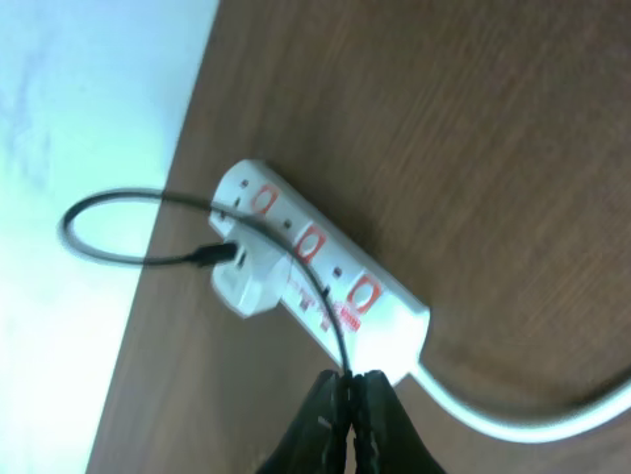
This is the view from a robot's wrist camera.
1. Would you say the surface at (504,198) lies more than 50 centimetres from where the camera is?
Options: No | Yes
No
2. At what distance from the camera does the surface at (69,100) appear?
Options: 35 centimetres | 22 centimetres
35 centimetres
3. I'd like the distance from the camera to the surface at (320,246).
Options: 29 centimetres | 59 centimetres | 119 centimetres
29 centimetres
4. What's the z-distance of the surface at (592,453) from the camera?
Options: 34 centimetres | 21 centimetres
21 centimetres
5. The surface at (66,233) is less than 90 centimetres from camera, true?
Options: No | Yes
Yes
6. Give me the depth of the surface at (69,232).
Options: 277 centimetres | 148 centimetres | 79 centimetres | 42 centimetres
42 centimetres
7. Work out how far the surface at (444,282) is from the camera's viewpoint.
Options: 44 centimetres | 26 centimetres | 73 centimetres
26 centimetres
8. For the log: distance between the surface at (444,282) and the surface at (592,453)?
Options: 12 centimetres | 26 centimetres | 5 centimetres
12 centimetres
